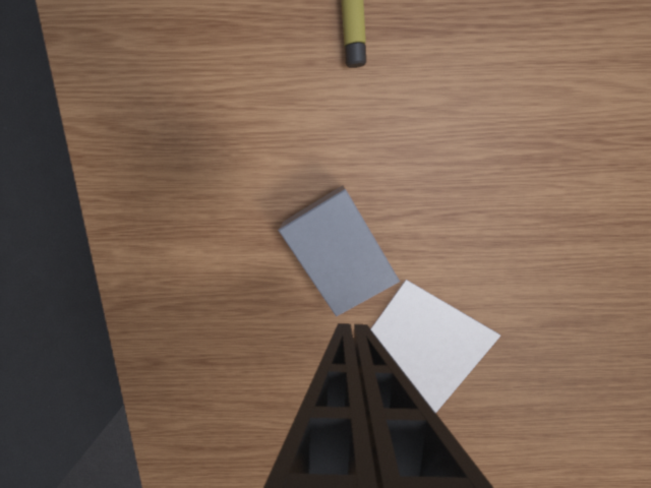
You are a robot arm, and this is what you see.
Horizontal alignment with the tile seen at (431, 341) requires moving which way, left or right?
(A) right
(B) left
A

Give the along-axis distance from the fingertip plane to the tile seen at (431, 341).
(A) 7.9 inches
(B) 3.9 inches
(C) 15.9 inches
B

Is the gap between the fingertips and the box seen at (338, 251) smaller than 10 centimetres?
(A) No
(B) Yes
B

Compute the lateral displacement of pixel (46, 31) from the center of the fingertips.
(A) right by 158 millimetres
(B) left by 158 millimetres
B

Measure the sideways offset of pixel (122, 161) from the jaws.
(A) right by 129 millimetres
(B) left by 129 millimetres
B

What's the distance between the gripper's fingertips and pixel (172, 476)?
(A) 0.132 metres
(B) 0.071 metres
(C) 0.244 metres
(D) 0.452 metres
C

